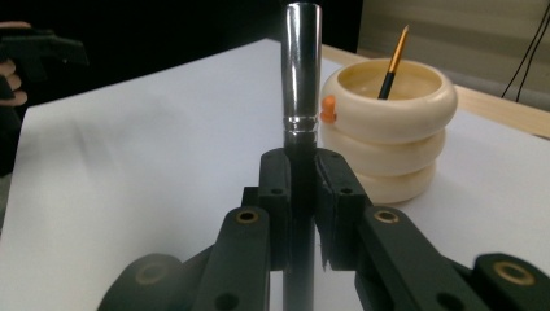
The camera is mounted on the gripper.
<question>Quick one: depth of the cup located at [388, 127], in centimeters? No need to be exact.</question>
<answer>19</answer>
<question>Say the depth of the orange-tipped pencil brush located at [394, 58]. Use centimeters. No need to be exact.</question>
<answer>24</answer>
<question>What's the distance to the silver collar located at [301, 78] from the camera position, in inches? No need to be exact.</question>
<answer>3</answer>
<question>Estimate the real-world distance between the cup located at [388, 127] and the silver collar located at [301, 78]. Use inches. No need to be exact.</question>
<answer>5</answer>
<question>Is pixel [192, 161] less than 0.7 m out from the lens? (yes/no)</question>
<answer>yes</answer>
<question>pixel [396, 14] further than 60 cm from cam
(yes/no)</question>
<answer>yes</answer>
